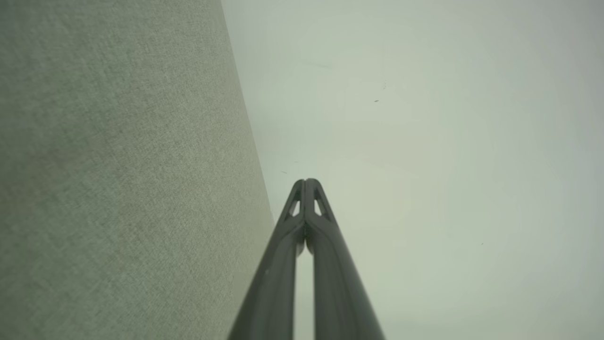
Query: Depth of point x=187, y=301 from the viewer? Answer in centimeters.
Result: 20.7 cm or so.
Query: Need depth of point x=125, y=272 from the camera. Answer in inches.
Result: I'd estimate 5.8 in.
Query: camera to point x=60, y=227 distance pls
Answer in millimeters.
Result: Its depth is about 113 mm.
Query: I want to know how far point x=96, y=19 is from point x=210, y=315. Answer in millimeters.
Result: My estimate is 278 mm.
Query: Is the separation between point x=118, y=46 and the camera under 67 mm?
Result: no
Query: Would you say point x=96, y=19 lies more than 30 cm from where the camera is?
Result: no
